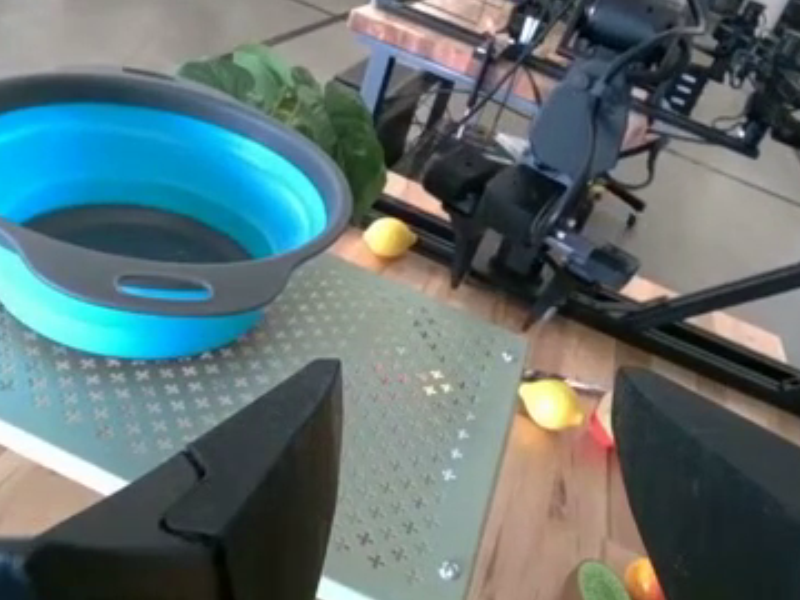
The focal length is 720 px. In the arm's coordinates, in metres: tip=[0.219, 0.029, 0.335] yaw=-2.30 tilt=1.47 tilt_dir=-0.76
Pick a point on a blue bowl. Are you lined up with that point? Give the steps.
Blue bowl: pixel (147, 201)
Where the gripper would land if it went straight down: below the picture
Gap right in the picture ≈ -0.134 m
Gap up in the picture ≈ 0.318 m
Picture right, in the arm's axes = (cos(yaw), sin(yaw)) = (cos(-2.30), sin(-2.30)) = (-0.666, -0.746)
Picture up, in the arm's axes = (-sin(yaw), cos(yaw)) = (0.746, -0.666)
Move = gap right * picture right + gap up * picture up = -0.134 * (-0.666, -0.746) + 0.318 * (0.746, -0.666) = (0.326, -0.112) m
Target = tip + move = (0.219, 0.029) + (0.326, -0.112) = (0.545, -0.083) m
Length of the move = sqrt(0.326^2 + (-0.112)^2) = 0.345 m
Lined up (within 0.02 m)? 0.345 >= 0.02, so no
